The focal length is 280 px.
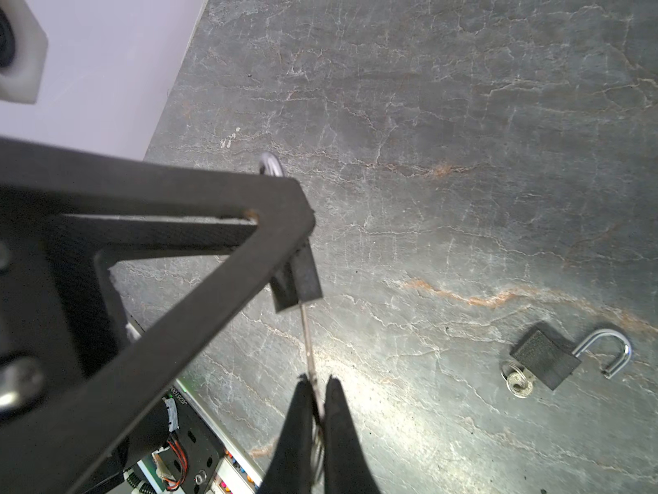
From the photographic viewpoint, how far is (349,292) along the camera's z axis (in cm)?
28.2

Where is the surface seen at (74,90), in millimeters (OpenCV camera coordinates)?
(-351, -201, 357)

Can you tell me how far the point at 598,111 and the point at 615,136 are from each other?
0.071 ft

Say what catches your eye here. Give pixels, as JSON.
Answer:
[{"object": "key", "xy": [307, 342]}]

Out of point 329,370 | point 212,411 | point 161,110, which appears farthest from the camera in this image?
point 161,110

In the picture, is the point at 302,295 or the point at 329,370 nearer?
the point at 302,295

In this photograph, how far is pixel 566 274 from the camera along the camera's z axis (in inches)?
8.72

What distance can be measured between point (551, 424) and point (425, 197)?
188 mm

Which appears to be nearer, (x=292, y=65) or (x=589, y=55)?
(x=589, y=55)

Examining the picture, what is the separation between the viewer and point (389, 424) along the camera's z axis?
25.8 cm

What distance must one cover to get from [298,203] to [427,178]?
0.219 m

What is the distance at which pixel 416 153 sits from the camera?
269mm

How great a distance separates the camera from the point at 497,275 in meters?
0.238

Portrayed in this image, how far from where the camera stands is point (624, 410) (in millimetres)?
204

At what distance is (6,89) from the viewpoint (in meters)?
0.083

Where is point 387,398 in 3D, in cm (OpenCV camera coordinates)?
(5.3, 13.0, 26.1)

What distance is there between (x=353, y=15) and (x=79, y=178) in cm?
35.4

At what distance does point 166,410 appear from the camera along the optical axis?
1.087 feet
